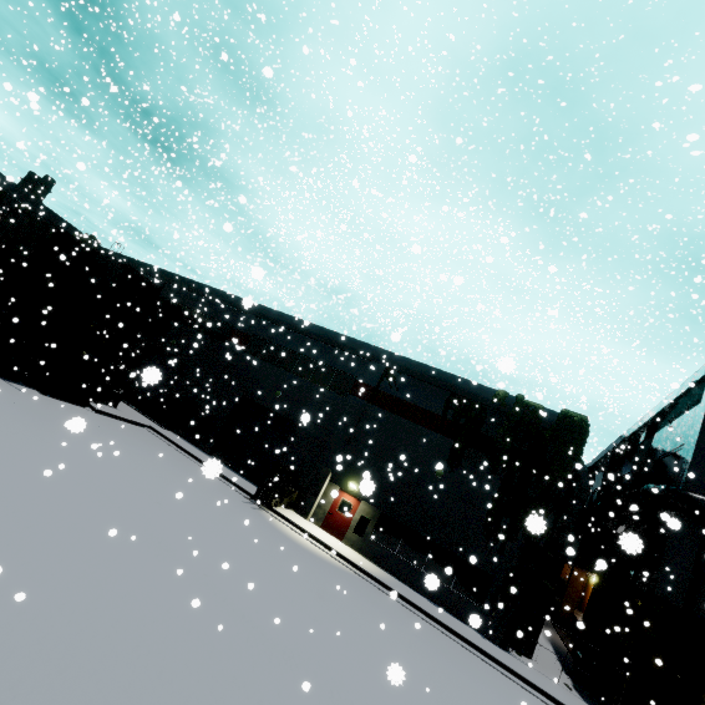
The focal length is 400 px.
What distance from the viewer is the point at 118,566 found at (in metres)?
8.58

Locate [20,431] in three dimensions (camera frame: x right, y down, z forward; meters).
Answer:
(-11.27, 2.71, 13.38)

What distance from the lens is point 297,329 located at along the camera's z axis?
27.7m

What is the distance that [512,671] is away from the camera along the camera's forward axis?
15.1 m

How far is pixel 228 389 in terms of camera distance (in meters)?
27.7

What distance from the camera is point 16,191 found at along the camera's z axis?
32.7 m

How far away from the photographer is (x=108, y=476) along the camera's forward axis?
13582 millimetres

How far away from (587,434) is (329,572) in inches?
539

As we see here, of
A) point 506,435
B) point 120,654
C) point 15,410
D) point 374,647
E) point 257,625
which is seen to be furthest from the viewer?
point 506,435

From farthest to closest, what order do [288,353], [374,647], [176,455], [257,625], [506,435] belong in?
1. [288,353]
2. [176,455]
3. [506,435]
4. [374,647]
5. [257,625]

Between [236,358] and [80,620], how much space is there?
22.9 meters

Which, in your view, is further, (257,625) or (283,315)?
(283,315)

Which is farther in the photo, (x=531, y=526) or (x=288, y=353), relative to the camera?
(x=288, y=353)

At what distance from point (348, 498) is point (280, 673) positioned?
566 inches

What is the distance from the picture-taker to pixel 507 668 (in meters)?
15.2

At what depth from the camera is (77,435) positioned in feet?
53.6

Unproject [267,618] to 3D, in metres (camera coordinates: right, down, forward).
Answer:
(-2.11, 6.56, 9.73)

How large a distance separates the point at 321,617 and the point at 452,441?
12.2 meters

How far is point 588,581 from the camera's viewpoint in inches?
1883

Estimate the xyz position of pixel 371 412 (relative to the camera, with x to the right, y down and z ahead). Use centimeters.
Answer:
(112, 363, 2366)

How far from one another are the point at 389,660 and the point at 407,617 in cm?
512

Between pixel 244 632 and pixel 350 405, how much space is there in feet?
52.0
